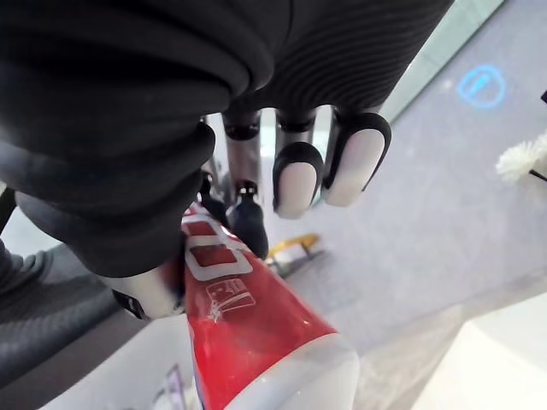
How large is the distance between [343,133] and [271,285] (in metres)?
0.056

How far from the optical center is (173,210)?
0.062m

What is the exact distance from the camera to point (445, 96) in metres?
0.396

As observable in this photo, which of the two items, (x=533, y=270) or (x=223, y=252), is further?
(x=533, y=270)

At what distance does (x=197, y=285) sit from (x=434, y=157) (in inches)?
18.20

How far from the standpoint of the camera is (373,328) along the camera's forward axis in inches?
21.29

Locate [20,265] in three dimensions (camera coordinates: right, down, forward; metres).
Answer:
(-0.134, 0.027, 0.137)

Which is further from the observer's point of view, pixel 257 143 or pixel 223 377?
pixel 257 143

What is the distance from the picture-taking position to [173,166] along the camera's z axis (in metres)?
0.053

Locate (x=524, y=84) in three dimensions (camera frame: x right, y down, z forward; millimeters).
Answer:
(331, -168, 327)

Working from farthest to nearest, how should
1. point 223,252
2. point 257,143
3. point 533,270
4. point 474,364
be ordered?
1. point 533,270
2. point 474,364
3. point 257,143
4. point 223,252

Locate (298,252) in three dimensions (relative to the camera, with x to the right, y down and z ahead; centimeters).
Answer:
(7.0, 8.7, 59.3)

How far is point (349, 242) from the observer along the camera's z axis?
561 millimetres

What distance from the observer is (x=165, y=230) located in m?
0.064

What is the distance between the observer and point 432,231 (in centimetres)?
43.3

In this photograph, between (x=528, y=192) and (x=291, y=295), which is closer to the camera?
(x=291, y=295)

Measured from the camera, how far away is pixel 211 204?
13.7 centimetres

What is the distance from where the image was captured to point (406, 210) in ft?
1.516

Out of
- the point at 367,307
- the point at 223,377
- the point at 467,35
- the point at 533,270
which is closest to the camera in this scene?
the point at 223,377

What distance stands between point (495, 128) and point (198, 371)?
0.469 metres

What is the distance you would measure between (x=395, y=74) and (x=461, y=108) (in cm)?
41.9

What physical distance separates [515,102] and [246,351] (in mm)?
468
